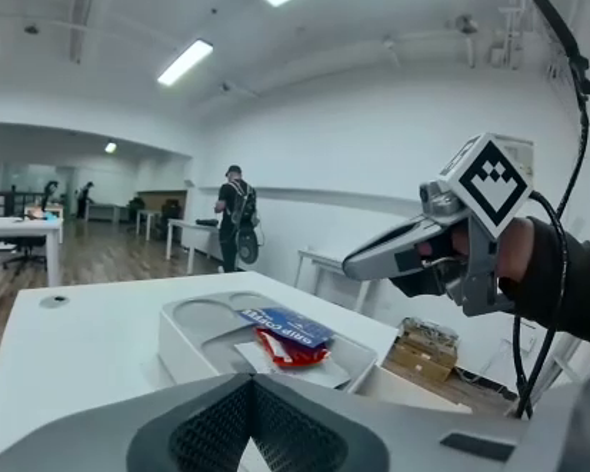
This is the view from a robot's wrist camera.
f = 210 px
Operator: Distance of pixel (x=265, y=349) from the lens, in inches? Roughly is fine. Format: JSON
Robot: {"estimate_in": 8}
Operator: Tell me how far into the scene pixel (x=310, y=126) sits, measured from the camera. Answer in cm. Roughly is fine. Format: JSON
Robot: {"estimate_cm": 280}
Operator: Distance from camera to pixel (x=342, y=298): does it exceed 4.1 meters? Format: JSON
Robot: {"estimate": false}
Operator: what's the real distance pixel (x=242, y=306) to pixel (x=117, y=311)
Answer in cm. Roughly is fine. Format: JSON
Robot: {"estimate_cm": 27}
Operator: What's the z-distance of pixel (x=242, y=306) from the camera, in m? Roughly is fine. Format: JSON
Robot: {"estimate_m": 0.31}
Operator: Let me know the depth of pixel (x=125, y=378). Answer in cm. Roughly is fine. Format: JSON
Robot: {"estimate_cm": 18}
